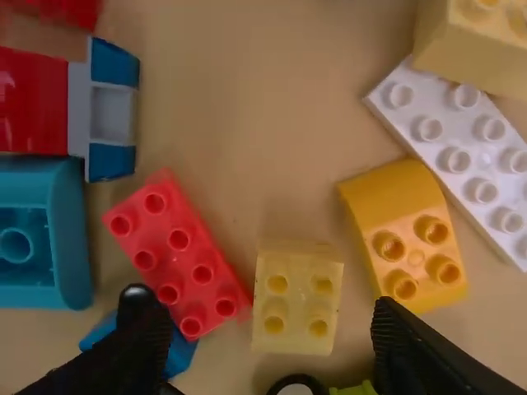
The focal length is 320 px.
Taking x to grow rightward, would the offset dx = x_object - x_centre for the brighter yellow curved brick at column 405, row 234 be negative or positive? positive
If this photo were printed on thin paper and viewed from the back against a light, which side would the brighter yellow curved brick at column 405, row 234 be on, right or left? left
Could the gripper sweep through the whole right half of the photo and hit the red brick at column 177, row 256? no
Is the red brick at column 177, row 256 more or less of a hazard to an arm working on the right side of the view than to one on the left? less
